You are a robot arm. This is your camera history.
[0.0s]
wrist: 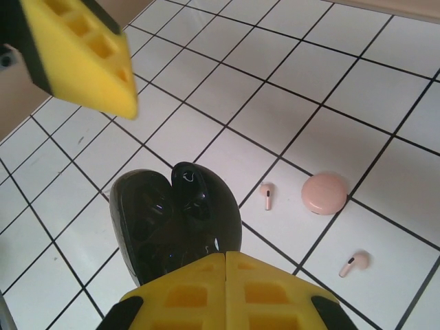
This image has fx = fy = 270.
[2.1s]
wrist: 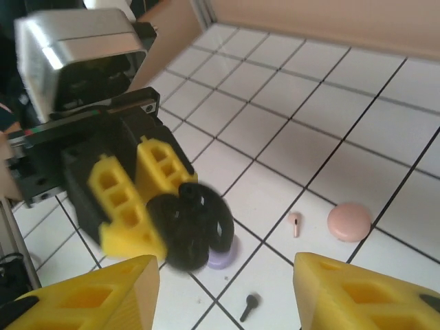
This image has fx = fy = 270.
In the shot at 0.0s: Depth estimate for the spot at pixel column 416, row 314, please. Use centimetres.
roughly 25.1 cm

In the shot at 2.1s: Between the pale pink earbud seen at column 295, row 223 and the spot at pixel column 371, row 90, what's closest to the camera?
the pale pink earbud seen at column 295, row 223

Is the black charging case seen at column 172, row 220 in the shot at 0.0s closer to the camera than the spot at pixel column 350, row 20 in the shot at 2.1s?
yes

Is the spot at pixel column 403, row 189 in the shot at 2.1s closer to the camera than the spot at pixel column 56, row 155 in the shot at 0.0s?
yes

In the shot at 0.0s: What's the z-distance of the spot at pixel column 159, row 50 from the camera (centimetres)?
roughly 55.3 cm

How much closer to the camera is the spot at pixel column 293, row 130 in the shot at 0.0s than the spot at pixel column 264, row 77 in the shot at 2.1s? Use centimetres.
18.3 cm

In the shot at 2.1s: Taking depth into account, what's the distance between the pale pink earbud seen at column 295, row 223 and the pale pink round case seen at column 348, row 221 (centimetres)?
roughly 6.7 cm

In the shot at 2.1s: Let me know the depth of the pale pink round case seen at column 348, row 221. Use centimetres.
roughly 33.3 cm

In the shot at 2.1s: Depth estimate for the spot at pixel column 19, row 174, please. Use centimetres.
roughly 15.6 cm

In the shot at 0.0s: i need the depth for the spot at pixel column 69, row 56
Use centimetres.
roughly 11.6 cm

